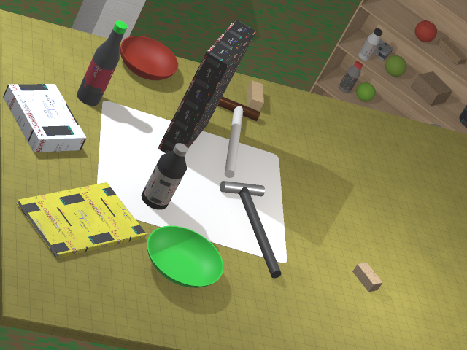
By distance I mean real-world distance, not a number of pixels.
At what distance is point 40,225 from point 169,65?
2.581ft

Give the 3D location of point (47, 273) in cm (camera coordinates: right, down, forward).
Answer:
(-39.1, 20.6, 311.5)

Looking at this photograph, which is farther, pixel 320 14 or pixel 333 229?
pixel 320 14

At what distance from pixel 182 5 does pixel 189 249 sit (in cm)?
257.0

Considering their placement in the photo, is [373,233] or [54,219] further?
[373,233]

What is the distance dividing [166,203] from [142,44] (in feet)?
1.959

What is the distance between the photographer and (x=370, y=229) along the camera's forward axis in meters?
3.699

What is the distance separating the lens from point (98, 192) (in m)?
3.356

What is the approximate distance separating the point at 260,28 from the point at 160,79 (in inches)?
85.71

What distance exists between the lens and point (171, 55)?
3837 mm

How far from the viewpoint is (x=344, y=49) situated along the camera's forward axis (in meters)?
5.284

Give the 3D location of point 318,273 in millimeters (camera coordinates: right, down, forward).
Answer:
(200, 231, 3487)

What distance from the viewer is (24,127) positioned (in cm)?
341.3

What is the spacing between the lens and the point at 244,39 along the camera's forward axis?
3.513 metres

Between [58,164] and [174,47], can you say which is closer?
[58,164]

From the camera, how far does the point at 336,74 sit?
5.494 m

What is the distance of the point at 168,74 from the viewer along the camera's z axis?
3.806 meters
